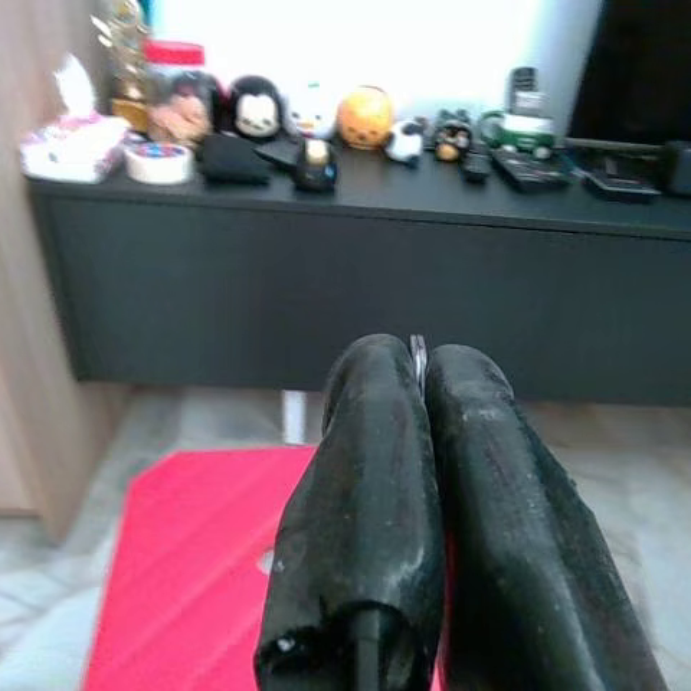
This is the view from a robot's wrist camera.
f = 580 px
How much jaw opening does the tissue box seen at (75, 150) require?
It measures about 0.085 m.
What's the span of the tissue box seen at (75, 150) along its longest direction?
Around 0.131 m, longest side.
